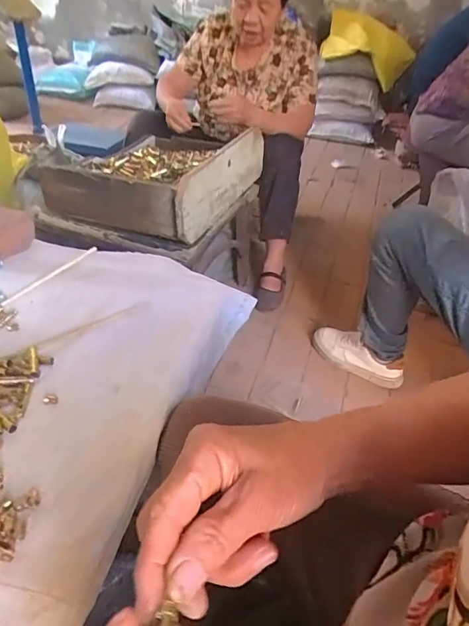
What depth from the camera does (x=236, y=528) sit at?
0.742 ft

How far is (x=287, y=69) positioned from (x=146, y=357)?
1209mm

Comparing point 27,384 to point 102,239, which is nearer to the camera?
point 27,384

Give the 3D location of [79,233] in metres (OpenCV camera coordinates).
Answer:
(-0.351, -0.180, 1.017)

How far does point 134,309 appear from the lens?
54.5 cm

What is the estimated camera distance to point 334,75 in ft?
8.295

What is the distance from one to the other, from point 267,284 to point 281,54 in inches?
27.62

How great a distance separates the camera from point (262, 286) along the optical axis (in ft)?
4.795

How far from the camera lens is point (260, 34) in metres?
1.258

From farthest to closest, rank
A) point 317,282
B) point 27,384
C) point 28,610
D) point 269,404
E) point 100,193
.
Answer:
point 317,282
point 269,404
point 100,193
point 27,384
point 28,610

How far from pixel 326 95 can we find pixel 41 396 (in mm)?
2567

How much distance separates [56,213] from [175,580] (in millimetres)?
964

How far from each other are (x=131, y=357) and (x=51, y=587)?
22.5 cm

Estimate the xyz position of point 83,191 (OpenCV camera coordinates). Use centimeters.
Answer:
(-32.2, -25.7, 95.8)

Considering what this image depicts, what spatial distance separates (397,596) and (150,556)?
182 millimetres

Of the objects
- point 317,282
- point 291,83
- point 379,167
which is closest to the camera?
point 291,83

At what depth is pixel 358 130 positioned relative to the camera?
2687 mm

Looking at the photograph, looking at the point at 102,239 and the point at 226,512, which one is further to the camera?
the point at 102,239

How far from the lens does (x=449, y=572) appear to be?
26.3 centimetres

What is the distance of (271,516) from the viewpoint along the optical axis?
0.236 meters

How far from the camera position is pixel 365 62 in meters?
2.445

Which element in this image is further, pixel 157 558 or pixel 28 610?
pixel 28 610

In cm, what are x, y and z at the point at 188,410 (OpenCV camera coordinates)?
(-4.4, 9.2, 42.7)
